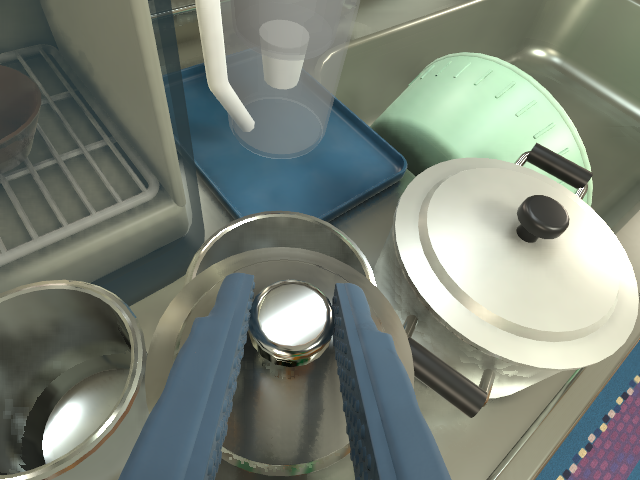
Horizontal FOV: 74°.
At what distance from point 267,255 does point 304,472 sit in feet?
0.32

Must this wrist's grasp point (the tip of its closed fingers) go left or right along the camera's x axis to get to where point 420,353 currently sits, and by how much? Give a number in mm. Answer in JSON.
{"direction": "right", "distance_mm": 70}

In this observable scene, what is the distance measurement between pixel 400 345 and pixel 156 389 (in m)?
0.11

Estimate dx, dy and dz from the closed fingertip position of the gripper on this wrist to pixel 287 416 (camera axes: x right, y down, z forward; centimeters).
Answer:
(-0.2, 4.4, -0.8)

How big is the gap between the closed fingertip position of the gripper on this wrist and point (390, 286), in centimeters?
17.1

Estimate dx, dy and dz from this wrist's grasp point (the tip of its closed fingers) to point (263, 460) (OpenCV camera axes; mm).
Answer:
(-10, 57, -15)

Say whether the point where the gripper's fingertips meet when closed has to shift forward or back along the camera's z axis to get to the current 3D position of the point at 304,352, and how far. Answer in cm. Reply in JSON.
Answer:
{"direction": "back", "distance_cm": 2.2}

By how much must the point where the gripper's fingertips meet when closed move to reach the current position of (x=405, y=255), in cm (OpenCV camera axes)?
(7.0, -1.2, 12.4)

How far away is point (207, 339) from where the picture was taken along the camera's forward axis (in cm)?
11.4

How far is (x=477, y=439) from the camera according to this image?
0.33 m

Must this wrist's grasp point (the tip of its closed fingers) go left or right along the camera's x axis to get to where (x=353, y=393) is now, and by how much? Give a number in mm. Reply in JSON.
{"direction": "right", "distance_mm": 19}

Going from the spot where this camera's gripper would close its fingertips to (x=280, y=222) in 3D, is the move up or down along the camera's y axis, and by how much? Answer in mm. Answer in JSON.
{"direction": "up", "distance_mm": 35}

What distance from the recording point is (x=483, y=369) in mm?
288

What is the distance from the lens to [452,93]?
18.21 inches

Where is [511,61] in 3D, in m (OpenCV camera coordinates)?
(0.455, -0.424, 0.999)

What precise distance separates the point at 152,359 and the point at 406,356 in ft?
0.36

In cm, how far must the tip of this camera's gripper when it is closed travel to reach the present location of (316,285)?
2.9

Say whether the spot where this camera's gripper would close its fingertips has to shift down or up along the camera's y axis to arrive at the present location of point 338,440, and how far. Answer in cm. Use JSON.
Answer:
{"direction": "down", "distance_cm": 5.3}

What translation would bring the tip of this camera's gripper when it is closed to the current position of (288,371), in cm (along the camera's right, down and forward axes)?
(-0.2, 2.9, -0.2)

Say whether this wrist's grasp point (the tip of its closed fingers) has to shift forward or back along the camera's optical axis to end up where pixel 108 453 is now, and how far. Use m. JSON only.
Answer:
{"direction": "forward", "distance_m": 0.036}
